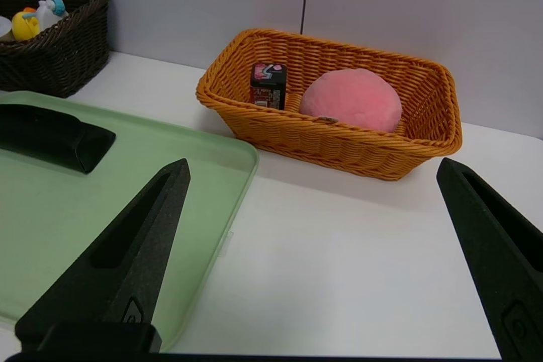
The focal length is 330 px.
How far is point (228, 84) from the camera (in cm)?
41.8
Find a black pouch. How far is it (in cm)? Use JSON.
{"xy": [38, 132], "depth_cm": 36.8}
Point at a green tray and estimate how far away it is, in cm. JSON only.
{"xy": [38, 207], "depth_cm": 34.1}
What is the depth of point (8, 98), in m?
0.45
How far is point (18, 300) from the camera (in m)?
0.28
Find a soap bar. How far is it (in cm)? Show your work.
Location: (267, 74)
Endpoints: (251, 84), (285, 87)
Size in the image = √((285 - 251)² + (87 - 84)²) = 34 px
Actual size ≈ 3.9 cm
Depth = focal length · actual size / size in the image = 330 · 3.9 / 34 = 37.9 cm
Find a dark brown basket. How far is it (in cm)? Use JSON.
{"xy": [48, 64], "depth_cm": 42.0}
